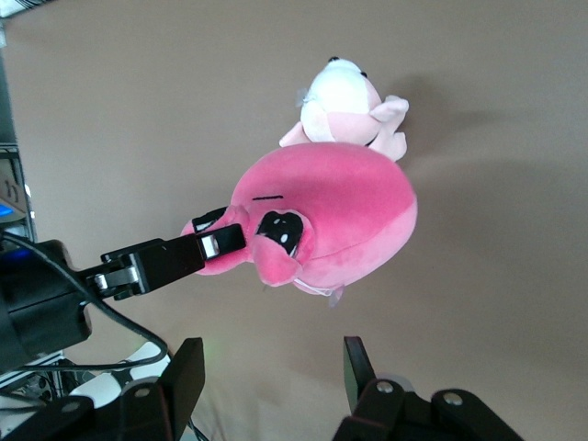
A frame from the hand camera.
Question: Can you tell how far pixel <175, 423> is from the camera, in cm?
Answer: 12.0 centimetres

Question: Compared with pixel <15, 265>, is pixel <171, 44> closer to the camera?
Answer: no

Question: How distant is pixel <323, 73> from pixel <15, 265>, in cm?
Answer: 37.0 centimetres

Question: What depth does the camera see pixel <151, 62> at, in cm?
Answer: 80.7 centimetres

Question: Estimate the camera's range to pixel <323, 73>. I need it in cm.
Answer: 44.1 centimetres

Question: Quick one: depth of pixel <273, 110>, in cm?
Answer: 65.8 centimetres

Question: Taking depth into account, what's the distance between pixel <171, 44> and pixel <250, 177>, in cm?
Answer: 61.4 centimetres

